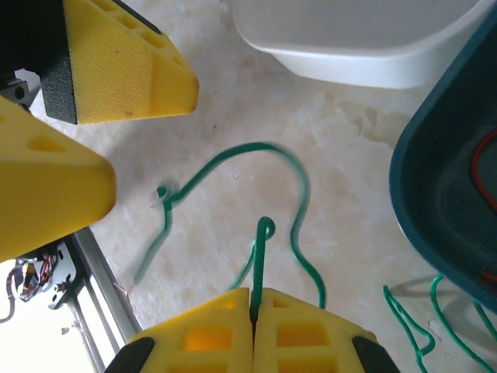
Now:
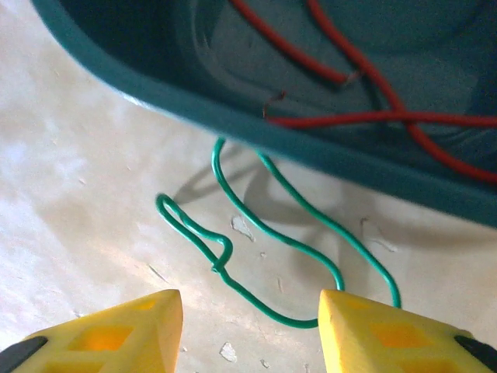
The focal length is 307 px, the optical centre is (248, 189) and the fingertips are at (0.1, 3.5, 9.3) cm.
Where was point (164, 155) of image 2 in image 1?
[391, 259]
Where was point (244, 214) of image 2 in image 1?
[440, 321]
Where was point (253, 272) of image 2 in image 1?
[435, 364]
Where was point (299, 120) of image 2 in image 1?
out of view
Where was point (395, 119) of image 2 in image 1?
out of view
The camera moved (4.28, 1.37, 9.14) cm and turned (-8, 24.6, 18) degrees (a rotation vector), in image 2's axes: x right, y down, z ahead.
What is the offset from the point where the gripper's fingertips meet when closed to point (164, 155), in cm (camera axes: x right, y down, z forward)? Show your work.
In image 1: (391, 259)
Lens distortion: small
Without the rotation = (391, 259) rotated by (8, -24.6, -18) degrees = (257, 188)
Disparity in x = 257 - 164 = 93 px
Pixels from centre = 257 - 248 = 9 px
Depth = (focal length * move right - pixels from centre * move ahead) / disparity = (307 * 4.28 - 9 * 9.14) / 93 = (1313.96 - 82.26) / 93 = 1231.7 / 93 = 13.2 cm
Right of the camera = (x - centre x) * depth / focal length = (164 - 248) * 13.2 / 307 = -3.6 cm
Down from the camera = (y - centre y) * depth / focal length = (155 - 189) * 13.2 / 307 = -1.5 cm
Offset = (right, down, depth) - fingertips = (-3.6, -1.5, 13.2) - (0.1, 3.5, 9.3) = (-3.7, -5.0, 3.9) cm
Would closing now pinch that exact spot? no
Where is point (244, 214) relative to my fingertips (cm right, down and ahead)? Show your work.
In image 1: (440, 321)
Lens distortion: small
Without the rotation = (440, 321) rotated by (8, -24.6, -18) degrees = (304, 222)
Disparity in x = 304 - 244 = 60 px
Pixels from centre = 304 - 248 = 56 px
Depth = (focal length * move right - pixels from centre * move ahead) / disparity = (307 * 4.28 - 56 * 9.14) / 60 = (1313.96 - 511.84) / 60 = 802.12 / 60 = 13.4 cm
Right of the camera = (x - centre x) * depth / focal length = (244 - 248) * 13.4 / 307 = -0.2 cm
Down from the camera = (y - centre y) * depth / focal length = (214 - 189) * 13.4 / 307 = 1.1 cm
Offset = (right, down, depth) - fingertips = (-0.2, 1.1, 13.4) - (0.1, 3.5, 9.3) = (-0.3, -2.4, 4.1) cm
Would closing now pinch that exact spot? no
